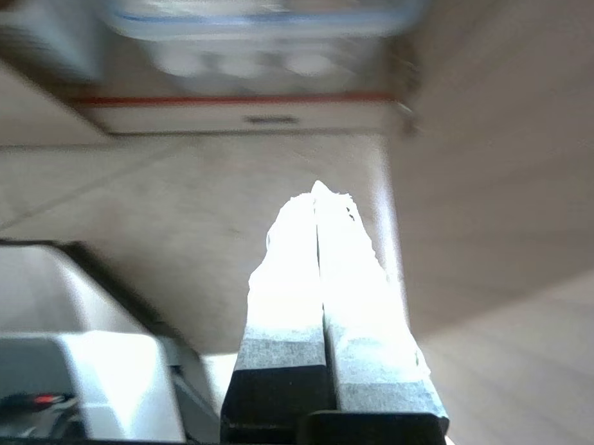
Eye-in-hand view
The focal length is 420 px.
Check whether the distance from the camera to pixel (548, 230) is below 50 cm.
Yep
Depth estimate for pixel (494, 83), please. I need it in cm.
32.5 cm
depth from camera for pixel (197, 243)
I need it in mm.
649 mm
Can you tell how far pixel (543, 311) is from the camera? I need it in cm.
29.4 cm
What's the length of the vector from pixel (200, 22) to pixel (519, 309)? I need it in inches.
14.1 in
